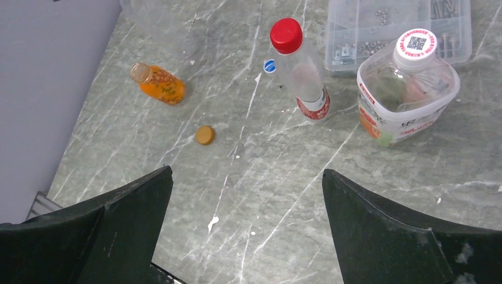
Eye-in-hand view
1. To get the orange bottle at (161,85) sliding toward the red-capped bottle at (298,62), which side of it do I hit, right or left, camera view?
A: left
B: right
A: left
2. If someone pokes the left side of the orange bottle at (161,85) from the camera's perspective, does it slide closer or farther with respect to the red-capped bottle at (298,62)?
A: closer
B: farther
A: closer
